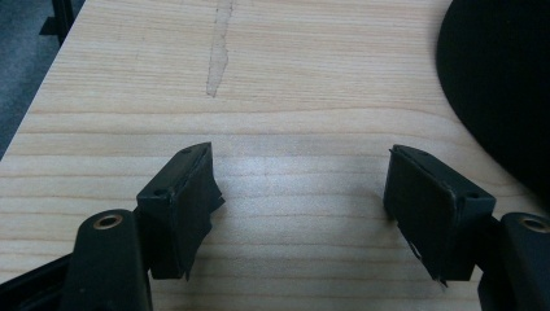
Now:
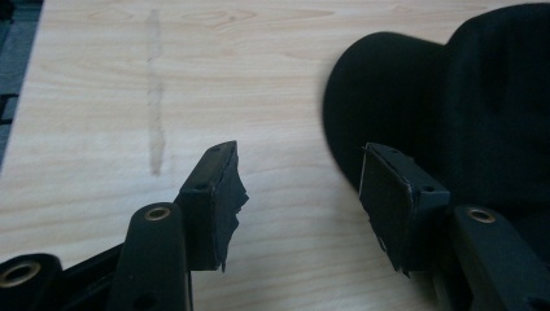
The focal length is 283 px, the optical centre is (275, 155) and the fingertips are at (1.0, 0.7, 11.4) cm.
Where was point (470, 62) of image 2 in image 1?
out of view
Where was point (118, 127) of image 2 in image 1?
[177, 41]
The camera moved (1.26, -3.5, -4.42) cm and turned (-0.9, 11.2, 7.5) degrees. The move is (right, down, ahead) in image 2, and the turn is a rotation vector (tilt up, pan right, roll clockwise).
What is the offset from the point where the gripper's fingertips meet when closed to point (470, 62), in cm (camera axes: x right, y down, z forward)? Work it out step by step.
Match in image 1: out of view, so can't triangulate
Depth: about 15.5 cm
Right of the camera: about 10.8 cm
Down from the camera: about -5.2 cm
From the fingertips = (right, down, depth) - fingertips = (10.8, -5.2, 15.5) - (1.0, 0.7, 11.4) = (9.8, -5.9, 4.1) cm
If I closed now, would that point be between the fingertips? no
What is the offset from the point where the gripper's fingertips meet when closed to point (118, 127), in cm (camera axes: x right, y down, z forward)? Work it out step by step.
Match in image 1: (177, 41)
Lens distortion: small
Without the rotation = (177, 41) rotated by (0.9, -11.2, -7.5) degrees = (92, 43)
Disparity in y = 43 - 127 = -84 px
Pixels from centre = 43 - 155 = -112 px
Depth = (focal length * move down - pixels from centre * move ahead) / disparity = (283 * (-3.5) - (-112) * (-4.42)) / (-84) = (-990.5 - 495.04) / (-84) = -1485.54 / (-84) = 17.7 cm
Right of the camera = (x - centre x) * depth / focal length = (118 - 275) * 17.7 / 283 = -9.8 cm
Down from the camera = (y - centre y) * depth / focal length = (127 - 155) * 17.7 / 283 = -1.8 cm
From the fingertips = (right, down, depth) - fingertips = (-9.8, -1.8, 17.7) - (1.0, 0.7, 11.4) = (-10.8, -2.5, 6.3) cm
If I closed now, would that point be between the fingertips? no
